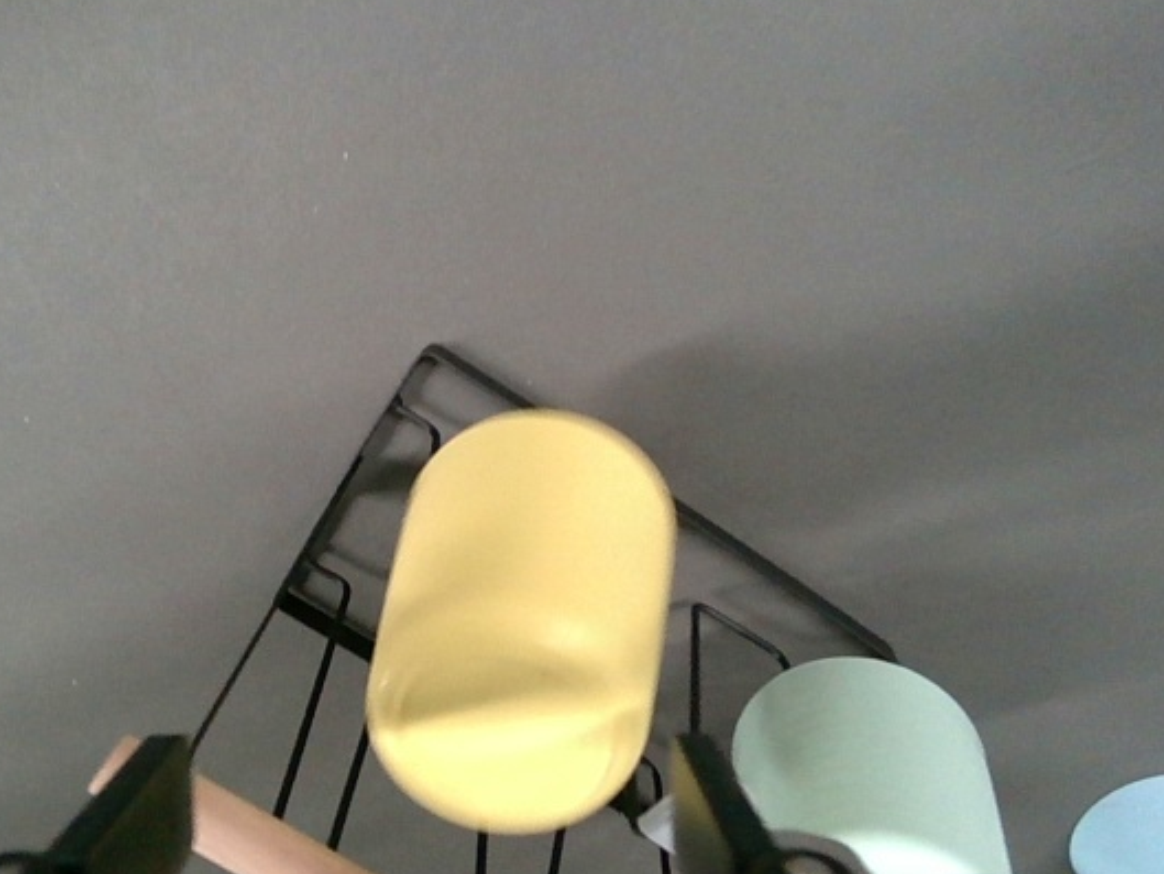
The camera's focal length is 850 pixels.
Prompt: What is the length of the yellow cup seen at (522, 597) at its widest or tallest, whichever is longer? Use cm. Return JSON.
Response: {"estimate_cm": 10}

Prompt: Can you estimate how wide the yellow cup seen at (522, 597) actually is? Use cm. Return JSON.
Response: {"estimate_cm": 7}

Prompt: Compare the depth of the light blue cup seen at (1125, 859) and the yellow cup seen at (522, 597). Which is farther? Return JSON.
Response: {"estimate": "light blue cup"}

